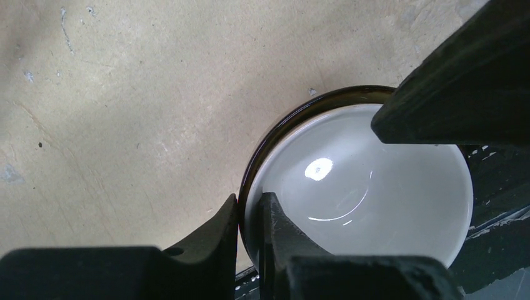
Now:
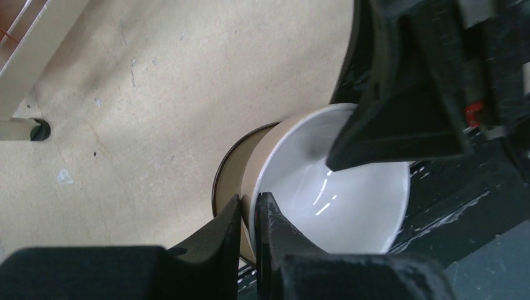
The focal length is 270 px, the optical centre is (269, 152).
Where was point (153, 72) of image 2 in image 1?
[93, 27]
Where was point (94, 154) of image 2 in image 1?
[40, 145]
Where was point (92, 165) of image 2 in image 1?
[40, 159]
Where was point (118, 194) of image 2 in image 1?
[79, 193]
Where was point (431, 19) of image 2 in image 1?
moved
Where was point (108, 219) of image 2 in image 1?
[73, 221]
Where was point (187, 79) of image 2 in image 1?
[141, 34]
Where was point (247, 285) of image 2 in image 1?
[246, 293]
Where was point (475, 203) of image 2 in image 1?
out of view
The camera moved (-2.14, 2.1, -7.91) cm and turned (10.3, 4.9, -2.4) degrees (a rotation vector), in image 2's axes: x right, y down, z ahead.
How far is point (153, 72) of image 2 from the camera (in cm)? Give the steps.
Same point in image 1: (93, 27)
Lens distortion: small
With the camera's turn undone = (93, 27) rotated by (-10.3, -4.9, 2.4) degrees = (76, 69)
Shift in x = 76 - 153 = -77 px
Pixels from centre = 76 - 269 = -193 px
Depth = (focal length * move right - pixels from centre * move ahead) / shift = (270 * (-2.14) - (-193) * (-7.91)) / (-77) = (-577.8 - 1526.63) / (-77) = -2104.43 / (-77) = 27.3 cm
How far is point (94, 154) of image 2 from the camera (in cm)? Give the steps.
Same point in image 1: (40, 145)
Lens distortion: small
With the camera's turn undone = (40, 145) rotated by (-10.3, -4.9, 2.4) degrees = (-6, 184)
Shift in x = -6 - 94 = -100 px
Pixels from centre = -6 - 269 = -275 px
Depth = (focal length * move right - pixels from centre * move ahead) / shift = (270 * (-2.14) - (-275) * (-7.91)) / (-100) = (-577.8 - 2175.25) / (-100) = -2753.05 / (-100) = 27.5 cm
